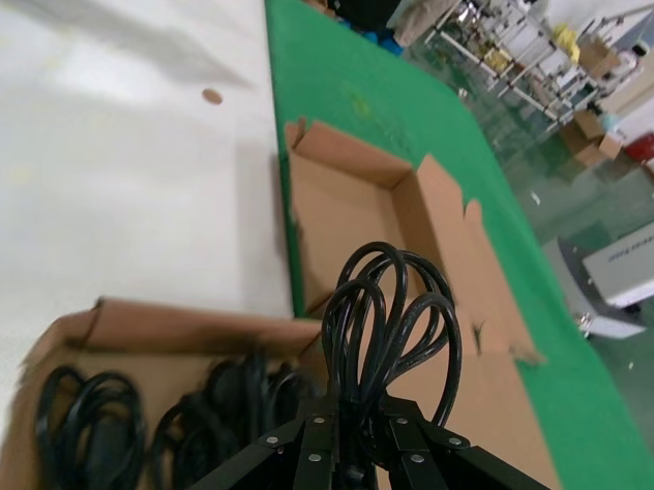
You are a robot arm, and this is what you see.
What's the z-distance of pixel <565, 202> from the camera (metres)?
about 3.75 metres
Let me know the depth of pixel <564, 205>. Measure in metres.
about 3.70 metres
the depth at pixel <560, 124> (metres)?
about 4.97 metres
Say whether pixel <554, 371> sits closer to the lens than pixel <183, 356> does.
no
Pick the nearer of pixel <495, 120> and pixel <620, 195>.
pixel <495, 120>
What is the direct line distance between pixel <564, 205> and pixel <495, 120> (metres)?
about 1.06 metres
